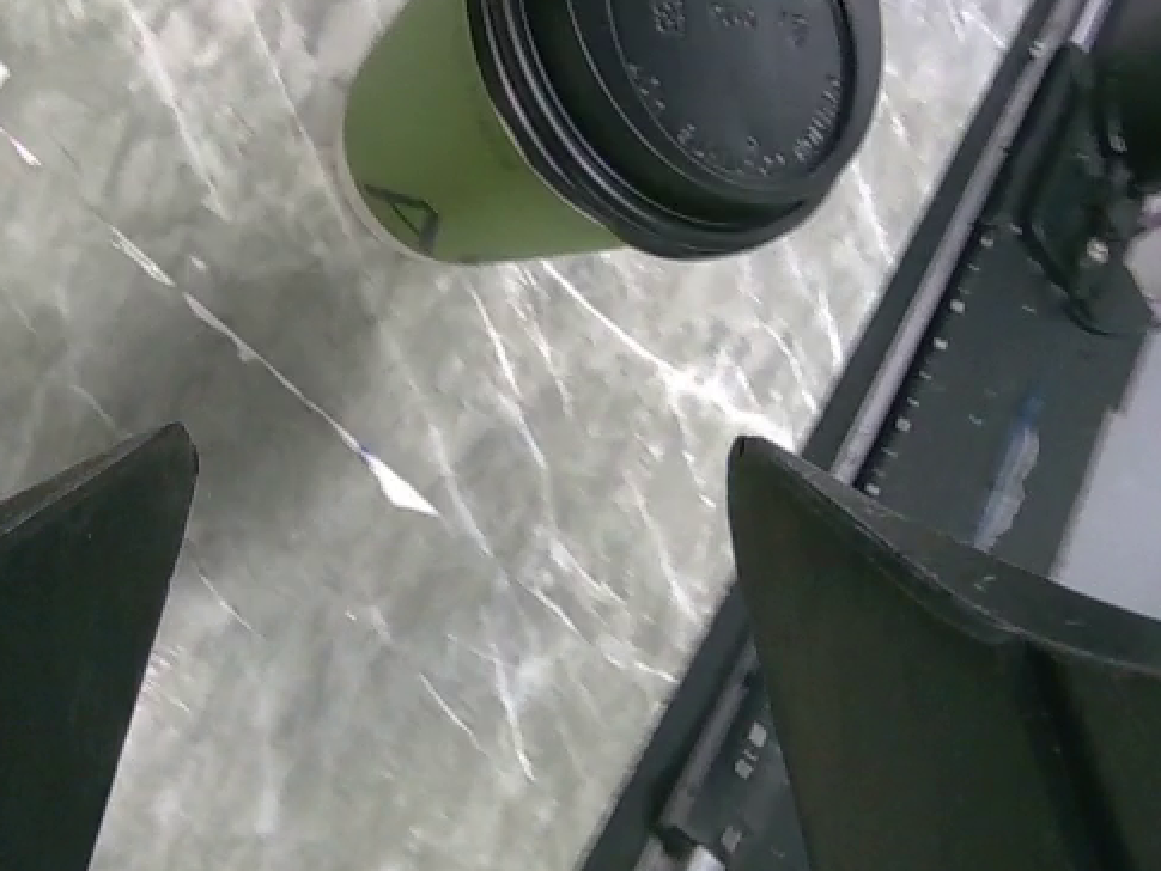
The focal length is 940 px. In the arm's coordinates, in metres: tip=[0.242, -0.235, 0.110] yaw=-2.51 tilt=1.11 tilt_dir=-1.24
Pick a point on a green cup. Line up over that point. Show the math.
Green cup: pixel (635, 61)
Where the gripper would land: (267, 462)
Error right in the image ≈ 0.022 m
Error up in the image ≈ 0.063 m
Image right, in the arm's axes = (cos(yaw), sin(yaw)) = (cos(-2.51), sin(-2.51)) = (-0.807, -0.590)
Image up, in the arm's axes = (-sin(yaw), cos(yaw)) = (0.590, -0.807)
Move = error right · image right + error up · image up = 0.022 · (-0.807, -0.590) + 0.063 · (0.590, -0.807) = (0.019, -0.064) m
Goal = tip + move = (0.242, -0.235) + (0.019, -0.064) = (0.261, -0.299) m
Distance to move = √(0.019² + (-0.064)²) = 0.067 m
Lined up before the move (within 0.02 m)? 0.067 ≥ 0.02, so no
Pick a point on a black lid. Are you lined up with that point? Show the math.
Black lid: pixel (700, 3)
Where the gripper would land: (267, 462)
Error right in the image ≈ 0.035 m
Error up in the image ≈ 0.077 m
Image right, in the arm's axes = (cos(yaw), sin(yaw)) = (cos(-2.51), sin(-2.51)) = (-0.807, -0.590)
Image up, in the arm's axes = (-sin(yaw), cos(yaw)) = (0.590, -0.807)
Move = error right · image right + error up · image up = 0.035 · (-0.807, -0.590) + 0.077 · (0.590, -0.807) = (0.017, -0.083) m
Goal = tip + move = (0.242, -0.235) + (0.017, -0.083) = (0.259, -0.318) m
Distance to move = √(0.017² + (-0.083)²) = 0.085 m
Lined up (within 0.02 m)? 0.085 ≥ 0.02, so no
